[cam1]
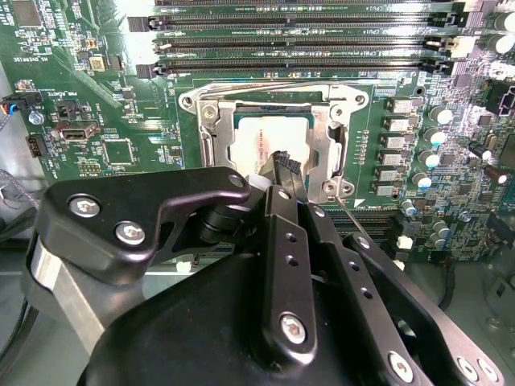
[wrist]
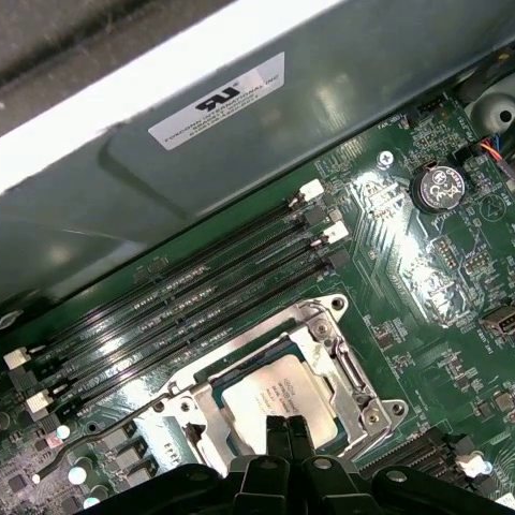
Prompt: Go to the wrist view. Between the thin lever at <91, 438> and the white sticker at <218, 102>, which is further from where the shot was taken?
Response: The thin lever

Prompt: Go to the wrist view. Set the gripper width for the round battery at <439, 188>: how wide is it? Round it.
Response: Around 2 cm

